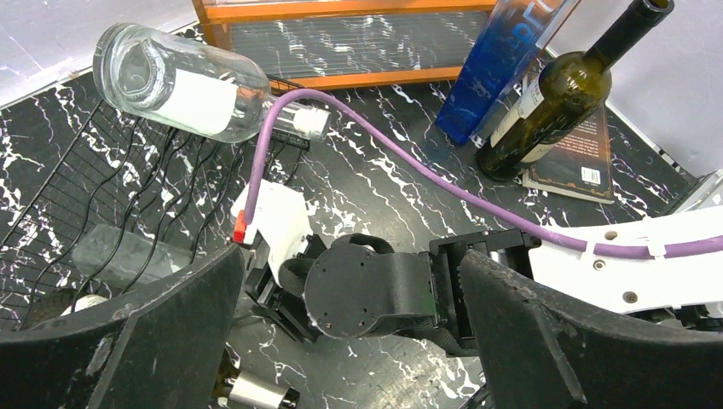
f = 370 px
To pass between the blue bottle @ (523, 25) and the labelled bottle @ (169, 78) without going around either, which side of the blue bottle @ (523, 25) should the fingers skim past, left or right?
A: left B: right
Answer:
A
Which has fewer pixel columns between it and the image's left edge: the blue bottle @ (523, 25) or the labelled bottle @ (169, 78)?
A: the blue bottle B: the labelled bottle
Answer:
B
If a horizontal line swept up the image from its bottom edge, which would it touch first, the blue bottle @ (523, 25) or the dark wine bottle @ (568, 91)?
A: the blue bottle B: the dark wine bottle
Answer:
B
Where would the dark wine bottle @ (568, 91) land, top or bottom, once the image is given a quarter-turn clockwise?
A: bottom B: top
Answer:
A
